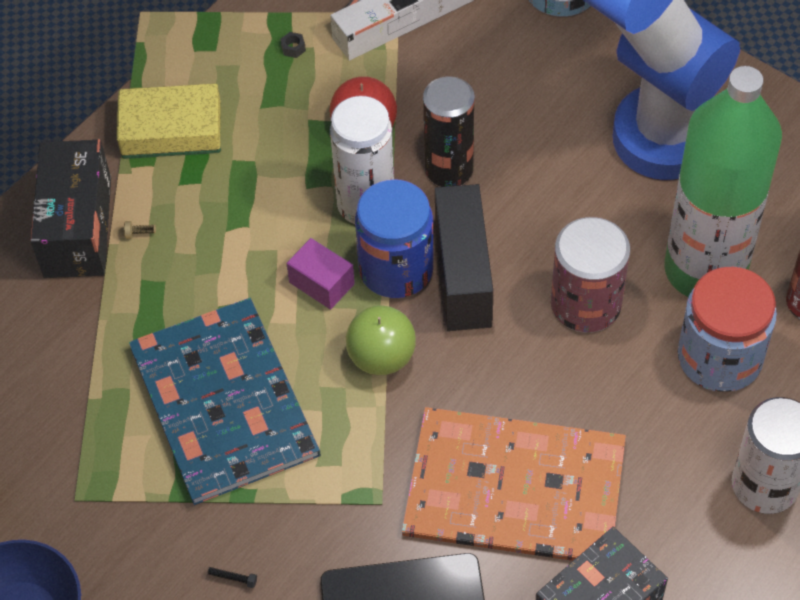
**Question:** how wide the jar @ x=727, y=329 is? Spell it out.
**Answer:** nine centimetres

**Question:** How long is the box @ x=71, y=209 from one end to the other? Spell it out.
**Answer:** fifteen centimetres

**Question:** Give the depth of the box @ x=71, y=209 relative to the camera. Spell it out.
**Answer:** one hundred eighty-seven centimetres

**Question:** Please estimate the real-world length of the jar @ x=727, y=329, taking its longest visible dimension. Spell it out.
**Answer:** thirteen centimetres

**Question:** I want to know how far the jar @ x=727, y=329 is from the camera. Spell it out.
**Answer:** one hundred seventy-three centimetres

